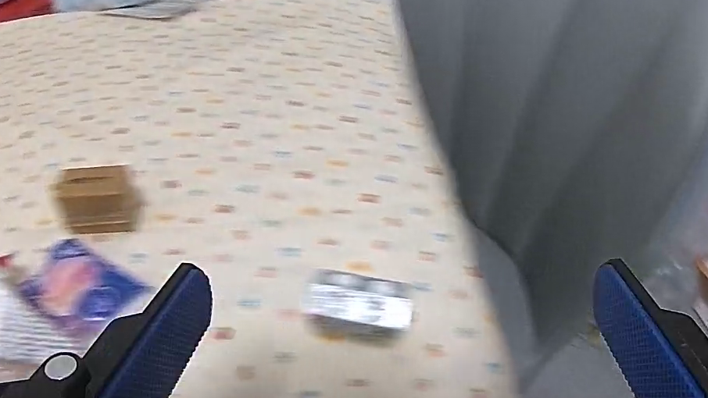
A tight bounding box around the purple wrapper at (80, 284) must grow to also include the silver foil pack at (359, 303). Which side edge has to be pushed outward, the right or left one? right
When the small brown box at (96, 198) is dragged toward the photo's centre, which side of it trails, left or right? left
